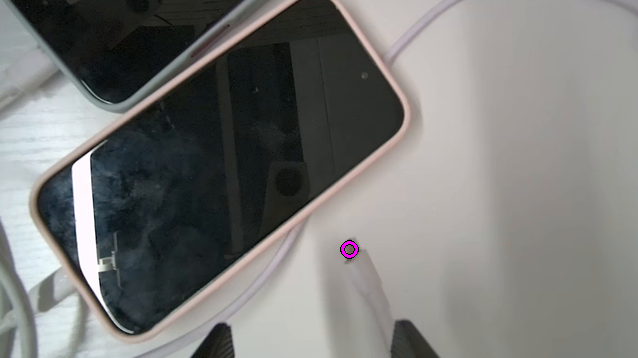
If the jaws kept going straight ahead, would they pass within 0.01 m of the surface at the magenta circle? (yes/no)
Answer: no
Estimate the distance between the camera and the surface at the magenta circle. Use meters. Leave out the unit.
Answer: 0.153
